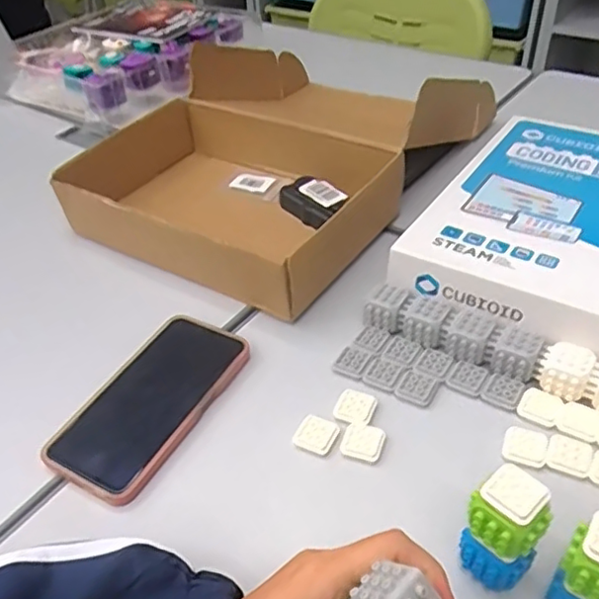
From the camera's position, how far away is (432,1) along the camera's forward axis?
3.625ft

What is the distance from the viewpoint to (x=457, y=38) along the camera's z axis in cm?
116.8

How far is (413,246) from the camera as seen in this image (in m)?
0.513

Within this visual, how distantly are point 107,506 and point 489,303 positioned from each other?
32.5cm

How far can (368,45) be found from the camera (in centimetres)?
118.9

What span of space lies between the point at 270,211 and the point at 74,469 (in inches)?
13.31

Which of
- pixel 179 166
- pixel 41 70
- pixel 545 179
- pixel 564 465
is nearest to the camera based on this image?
pixel 564 465

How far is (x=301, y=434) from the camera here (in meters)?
0.440

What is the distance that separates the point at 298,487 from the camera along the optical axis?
1.366ft

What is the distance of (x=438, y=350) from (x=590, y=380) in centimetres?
11.3

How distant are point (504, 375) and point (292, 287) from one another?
0.182 m

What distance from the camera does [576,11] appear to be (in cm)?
166.9

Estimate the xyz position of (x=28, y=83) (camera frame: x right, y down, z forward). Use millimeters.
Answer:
(-427, -339, 959)

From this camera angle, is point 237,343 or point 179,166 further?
point 179,166

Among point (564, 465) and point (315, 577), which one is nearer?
point (315, 577)

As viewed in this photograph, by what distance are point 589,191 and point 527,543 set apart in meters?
0.370

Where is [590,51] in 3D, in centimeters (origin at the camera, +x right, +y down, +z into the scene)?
(81.1, -68.9, 173.2)

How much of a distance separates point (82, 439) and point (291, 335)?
0.189m

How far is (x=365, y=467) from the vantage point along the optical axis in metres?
0.421

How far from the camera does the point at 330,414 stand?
17.92 inches

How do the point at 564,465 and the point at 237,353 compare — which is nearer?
the point at 564,465

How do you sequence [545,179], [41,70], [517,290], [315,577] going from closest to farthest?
1. [315,577]
2. [517,290]
3. [545,179]
4. [41,70]

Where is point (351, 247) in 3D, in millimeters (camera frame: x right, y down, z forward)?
(49, -49, 578)
